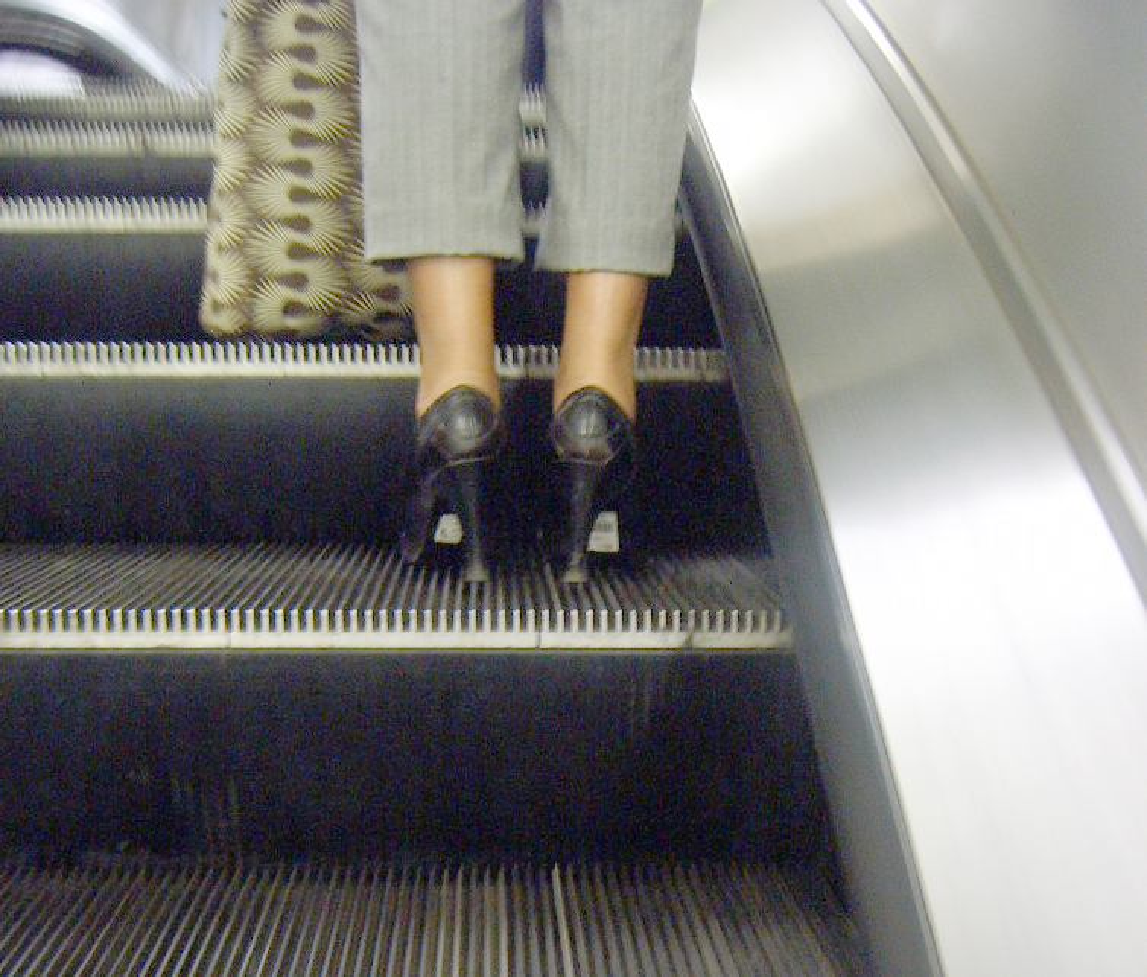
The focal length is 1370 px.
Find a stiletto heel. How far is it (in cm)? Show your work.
Pixel: (452, 472)
Endpoints: (463, 577), (464, 387)
Size in pixels = √((464 - 463)² + (577 - 387)²) = 190 px
Physical size ≈ 15.2 cm
Depth = focal length × physical size / size in pixels = 1370 × 15.2 / 190 = 109.6 cm
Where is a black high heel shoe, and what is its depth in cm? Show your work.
Pixel: (590, 463)
Endpoints: (578, 582), (597, 388)
Size in pixels = √((597 - 578)² + (582 - 388)²) = 195 px
Physical size ≈ 15.6 cm
Depth = focal length × physical size / size in pixels = 1370 × 15.6 / 195 = 109.6 cm
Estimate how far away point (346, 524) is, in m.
1.250
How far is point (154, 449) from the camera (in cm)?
120.9
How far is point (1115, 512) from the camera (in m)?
0.784
